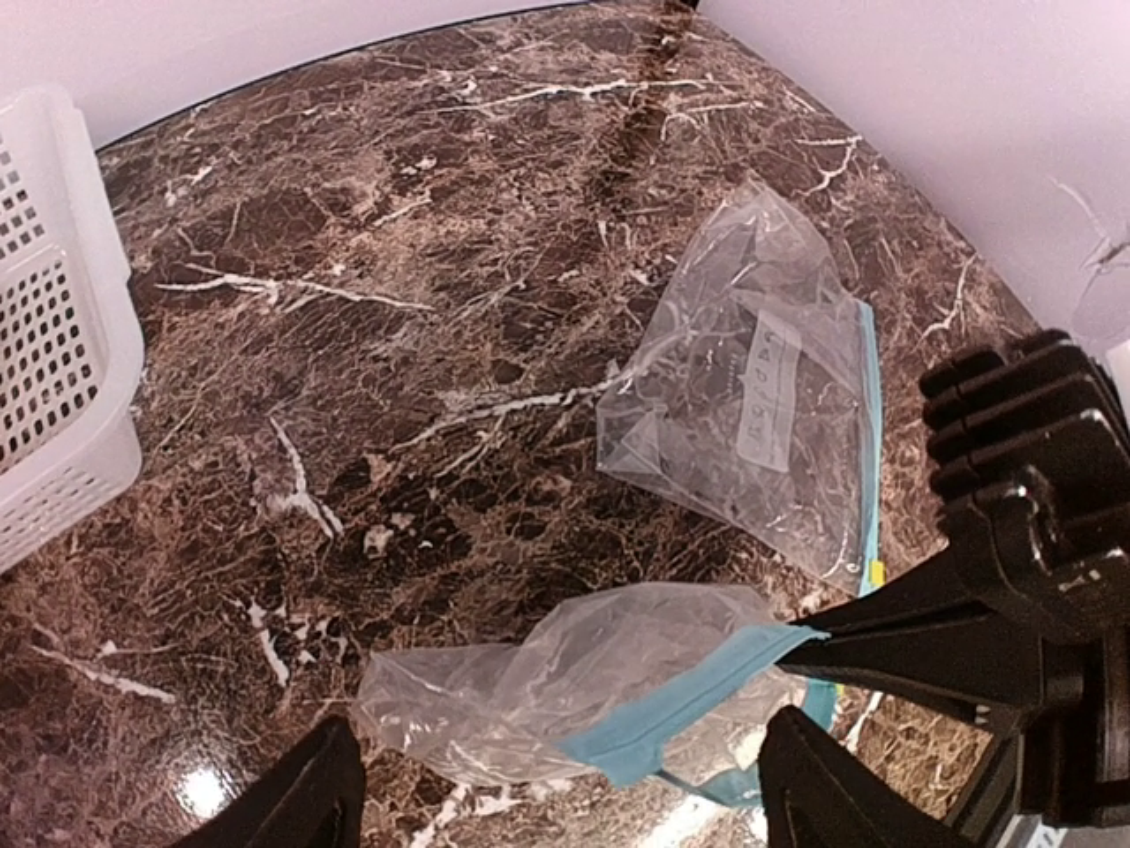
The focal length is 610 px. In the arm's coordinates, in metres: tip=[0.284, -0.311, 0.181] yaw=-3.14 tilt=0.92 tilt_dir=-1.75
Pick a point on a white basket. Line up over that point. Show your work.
White basket: pixel (73, 352)
Spot straight below the gripper: (476, 730)
Gap right in the picture: about -0.239 m
Gap up in the picture: about 0.167 m
Picture right, in the arm's axes = (cos(yaw), sin(yaw)) = (cos(-3.14), sin(-3.14)) = (-1.000, -0.002)
Picture up, in the arm's axes = (-sin(yaw), cos(yaw)) = (0.002, -1.000)
Move = gap right * picture right + gap up * picture up = -0.239 * (-1.000, -0.002) + 0.167 * (0.002, -1.000) = (0.239, -0.167) m
New position = tip + move = (0.284, -0.311) + (0.239, -0.167) = (0.523, -0.478) m
Length of the move = sqrt(0.239^2 + (-0.167)^2) = 0.292 m
Lined up already (within 0.02 m)? 0.292 >= 0.02, so no
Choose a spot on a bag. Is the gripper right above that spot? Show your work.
Bag: pixel (744, 410)
Spot straight below the gripper: (476, 730)
Gap right in the picture: about 0.148 m
Gap up in the picture: about 0.170 m
Picture right, in the arm's axes = (cos(yaw), sin(yaw)) = (cos(-3.14), sin(-3.14)) = (-1.000, -0.002)
Picture up, in the arm's axes = (-sin(yaw), cos(yaw)) = (0.002, -1.000)
Move = gap right * picture right + gap up * picture up = 0.148 * (-1.000, -0.002) + 0.170 * (0.002, -1.000) = (-0.148, -0.170) m
New position = tip + move = (0.284, -0.311) + (-0.148, -0.170) = (0.136, -0.481) m
Length of the move = sqrt((-0.148)^2 + (-0.170)^2) = 0.225 m
Lined up (within 0.02 m)? 0.225 >= 0.02, so no
